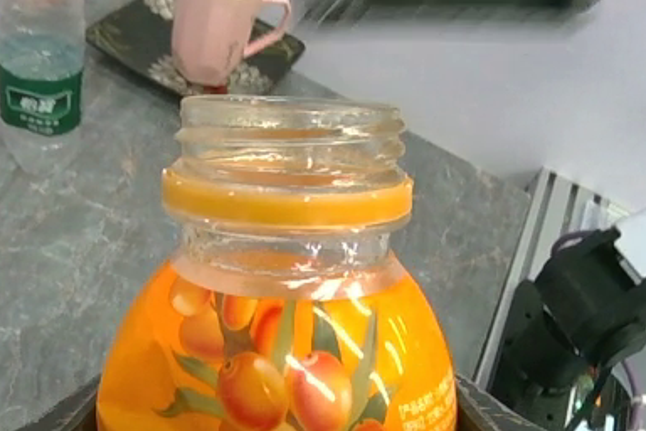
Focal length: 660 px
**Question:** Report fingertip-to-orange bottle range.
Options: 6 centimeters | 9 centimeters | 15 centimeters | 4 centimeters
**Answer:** 6 centimeters

